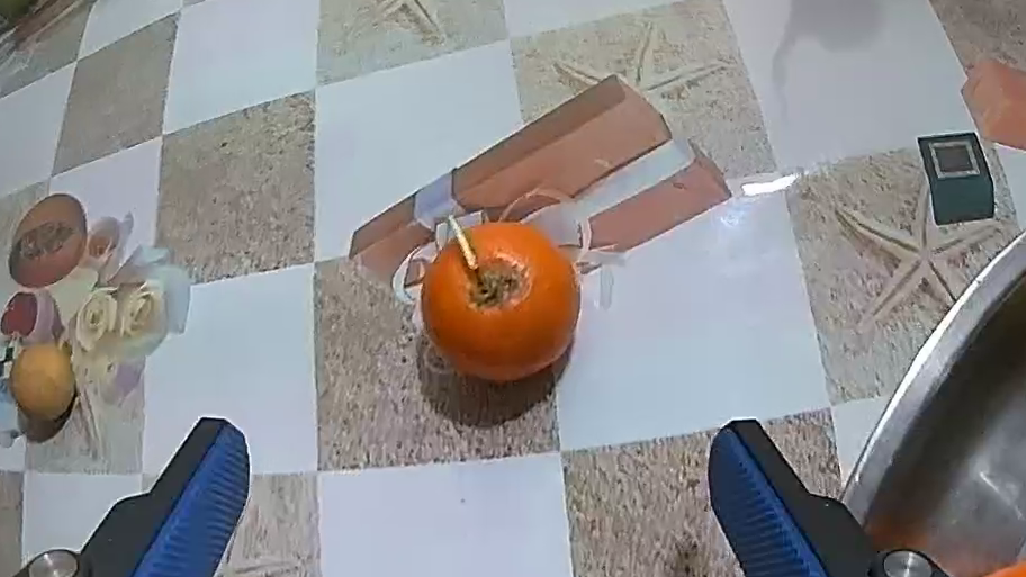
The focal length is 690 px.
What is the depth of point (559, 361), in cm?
17.2
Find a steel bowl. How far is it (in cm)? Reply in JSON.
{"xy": [986, 463], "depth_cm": 12.8}
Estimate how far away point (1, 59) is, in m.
0.32
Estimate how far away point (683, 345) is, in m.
0.16
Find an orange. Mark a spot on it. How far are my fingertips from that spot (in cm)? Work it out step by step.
Where the fingertips would meet: pixel (479, 435), depth: about 12.9 cm
Orange: pixel (505, 322), depth: about 14.9 cm
Ahead = object depth - fingertip depth = 14.9 - 12.9 = 2.0 cm
Right of the fingertips: about 0.6 cm
Down from the fingertips: about -2.0 cm
Distance = sqrt(ahead^2 + right^2 + down^2) = sqrt(2.0^2 + 0.6^2 + (-2.0)^2) = 2.9 cm
